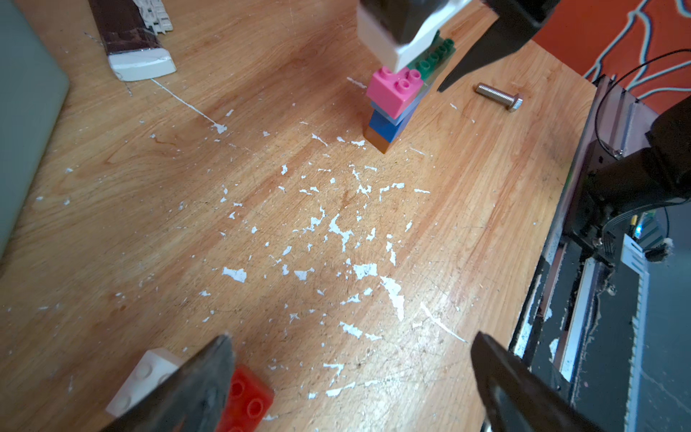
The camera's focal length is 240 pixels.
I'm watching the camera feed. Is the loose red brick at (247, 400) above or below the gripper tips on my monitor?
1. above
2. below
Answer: 2.
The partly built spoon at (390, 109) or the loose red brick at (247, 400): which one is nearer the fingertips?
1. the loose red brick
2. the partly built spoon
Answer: 1.
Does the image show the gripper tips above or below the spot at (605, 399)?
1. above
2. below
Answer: 1.
